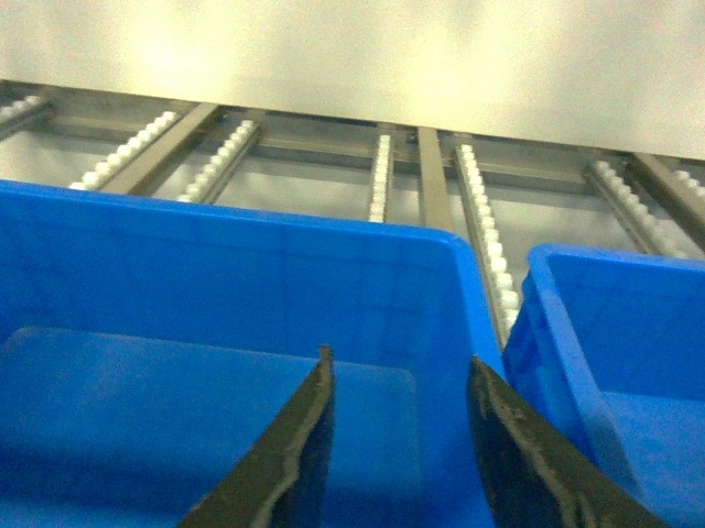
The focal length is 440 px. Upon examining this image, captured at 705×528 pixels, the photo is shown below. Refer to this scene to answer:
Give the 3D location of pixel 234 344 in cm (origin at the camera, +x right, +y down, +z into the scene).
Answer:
(-11.8, 6.5, 42.4)

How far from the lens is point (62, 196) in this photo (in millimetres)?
333

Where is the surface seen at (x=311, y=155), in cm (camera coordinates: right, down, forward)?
(-9.8, -25.8, 93.4)

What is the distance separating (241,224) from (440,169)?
0.51m

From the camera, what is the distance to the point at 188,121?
2.745 feet

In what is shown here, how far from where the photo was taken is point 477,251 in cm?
67.2

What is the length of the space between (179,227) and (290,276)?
0.09 metres

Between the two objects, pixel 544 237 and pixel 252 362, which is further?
pixel 544 237

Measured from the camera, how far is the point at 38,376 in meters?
0.39

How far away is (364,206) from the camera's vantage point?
996 millimetres

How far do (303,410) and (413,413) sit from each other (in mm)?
332

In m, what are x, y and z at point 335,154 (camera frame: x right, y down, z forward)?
(-0.046, -0.259, 0.929)

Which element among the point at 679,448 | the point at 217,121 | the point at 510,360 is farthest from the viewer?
the point at 217,121

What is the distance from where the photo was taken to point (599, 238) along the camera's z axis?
987mm

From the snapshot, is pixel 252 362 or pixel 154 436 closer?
pixel 154 436

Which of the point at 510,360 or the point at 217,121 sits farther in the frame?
the point at 217,121

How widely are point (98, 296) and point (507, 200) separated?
81.2cm

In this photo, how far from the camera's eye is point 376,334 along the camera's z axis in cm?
39.7

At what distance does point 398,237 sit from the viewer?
332mm

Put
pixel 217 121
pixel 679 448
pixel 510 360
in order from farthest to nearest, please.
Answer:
pixel 217 121
pixel 679 448
pixel 510 360

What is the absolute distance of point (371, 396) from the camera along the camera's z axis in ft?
1.31

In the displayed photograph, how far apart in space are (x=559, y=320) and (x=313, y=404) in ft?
0.78

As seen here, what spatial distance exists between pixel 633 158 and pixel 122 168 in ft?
3.27
